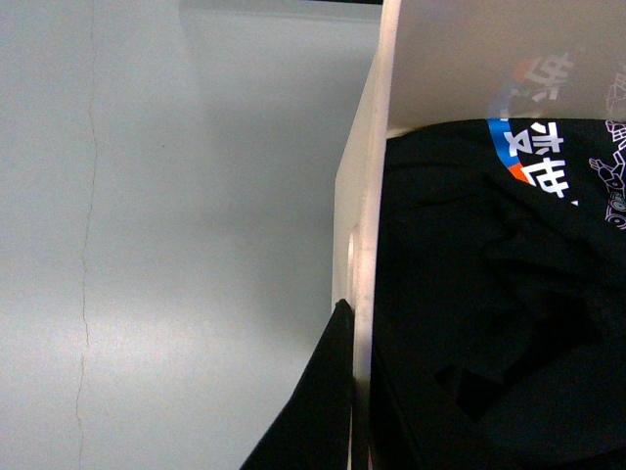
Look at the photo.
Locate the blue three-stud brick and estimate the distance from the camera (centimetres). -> No blue three-stud brick in view.
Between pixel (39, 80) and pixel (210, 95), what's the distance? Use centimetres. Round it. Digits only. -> 15
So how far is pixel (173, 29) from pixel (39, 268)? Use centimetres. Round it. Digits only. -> 24
